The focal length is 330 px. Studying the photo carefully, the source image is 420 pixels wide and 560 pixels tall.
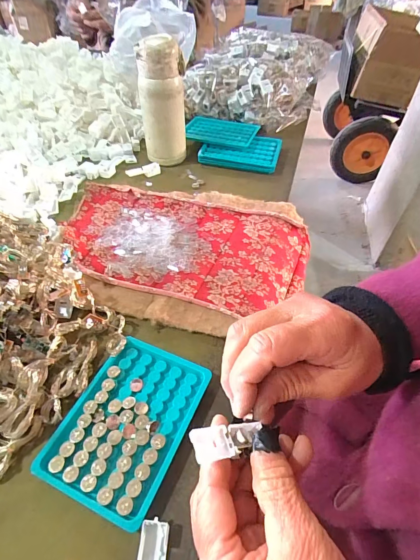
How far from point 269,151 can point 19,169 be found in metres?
0.400

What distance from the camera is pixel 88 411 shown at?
278mm

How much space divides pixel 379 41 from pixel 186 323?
1.630 meters

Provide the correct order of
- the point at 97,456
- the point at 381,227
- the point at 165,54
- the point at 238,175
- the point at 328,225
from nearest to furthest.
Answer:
1. the point at 97,456
2. the point at 165,54
3. the point at 238,175
4. the point at 381,227
5. the point at 328,225

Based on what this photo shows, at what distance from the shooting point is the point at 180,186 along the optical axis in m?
0.533

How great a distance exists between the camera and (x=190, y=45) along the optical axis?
25.48 inches

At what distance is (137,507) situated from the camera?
23.5 cm

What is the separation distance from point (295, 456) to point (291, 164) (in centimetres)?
47.8

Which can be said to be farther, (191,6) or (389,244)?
(389,244)

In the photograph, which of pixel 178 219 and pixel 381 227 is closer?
pixel 178 219

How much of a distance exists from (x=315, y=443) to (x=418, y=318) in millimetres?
178

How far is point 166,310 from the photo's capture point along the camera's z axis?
350mm

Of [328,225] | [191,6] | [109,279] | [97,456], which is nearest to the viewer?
[97,456]

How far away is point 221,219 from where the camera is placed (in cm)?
45.9

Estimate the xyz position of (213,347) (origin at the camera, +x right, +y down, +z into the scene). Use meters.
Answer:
(0.003, 0.069, 0.336)

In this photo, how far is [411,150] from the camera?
1206 millimetres

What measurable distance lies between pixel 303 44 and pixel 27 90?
580 mm

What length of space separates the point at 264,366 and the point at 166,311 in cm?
17.3

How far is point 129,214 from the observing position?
46.6cm

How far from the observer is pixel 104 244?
0.423m

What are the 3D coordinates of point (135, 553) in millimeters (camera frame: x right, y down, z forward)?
(-51, 188, 228)

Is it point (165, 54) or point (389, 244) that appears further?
point (389, 244)

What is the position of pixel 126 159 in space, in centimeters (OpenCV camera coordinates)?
(-14.5, -20.9, 57.8)
